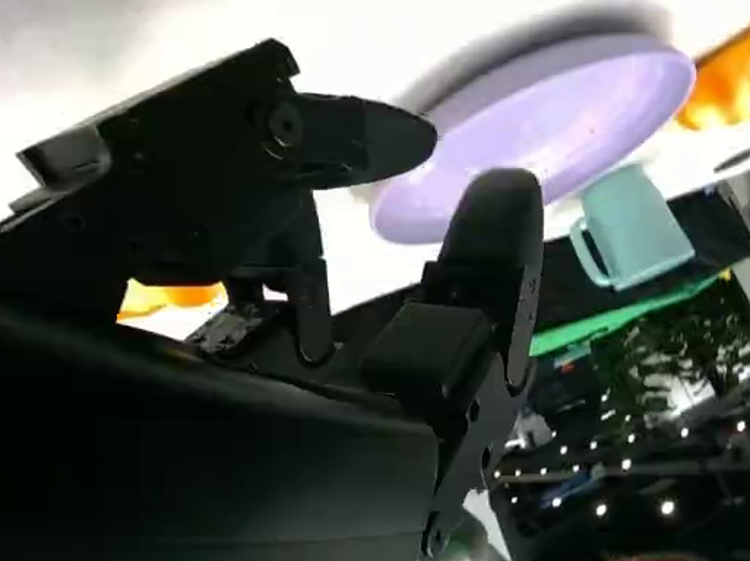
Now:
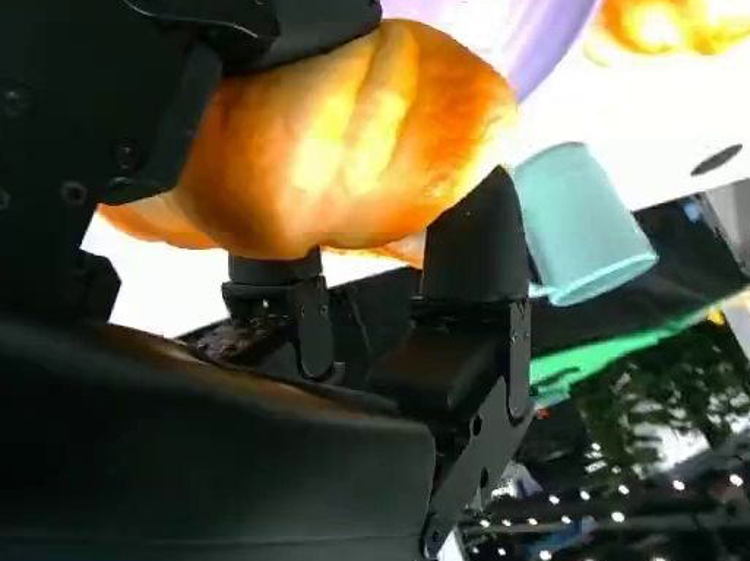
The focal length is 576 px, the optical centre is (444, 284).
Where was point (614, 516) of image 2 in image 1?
[623, 463]
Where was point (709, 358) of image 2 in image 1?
[717, 311]
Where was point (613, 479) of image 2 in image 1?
[624, 428]
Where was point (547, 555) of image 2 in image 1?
[558, 502]
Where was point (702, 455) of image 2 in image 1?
[708, 403]
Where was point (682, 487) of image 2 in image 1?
[688, 434]
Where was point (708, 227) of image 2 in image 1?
[722, 198]
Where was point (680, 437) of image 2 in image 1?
[688, 387]
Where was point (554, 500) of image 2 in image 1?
[564, 450]
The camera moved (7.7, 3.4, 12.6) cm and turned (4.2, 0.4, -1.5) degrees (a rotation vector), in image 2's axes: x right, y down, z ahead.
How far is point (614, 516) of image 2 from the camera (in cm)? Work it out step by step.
Match in image 1: (623, 463)
Lens distortion: small
Corrected for the turn = (623, 463) rotated by (-4.2, -0.4, 1.5) degrees = (618, 515)
Shift in x = 618 - 614 = 4 px, too small to triangulate
Depth ~ 403.4 cm
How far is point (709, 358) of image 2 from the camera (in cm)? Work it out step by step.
Match in image 1: (717, 311)
Lens distortion: small
Corrected for the turn = (717, 311) rotated by (-4.2, -0.4, 1.5) degrees = (713, 361)
Shift in x = 713 - 709 = 4 px, too small to triangulate
Depth ~ 394.2 cm
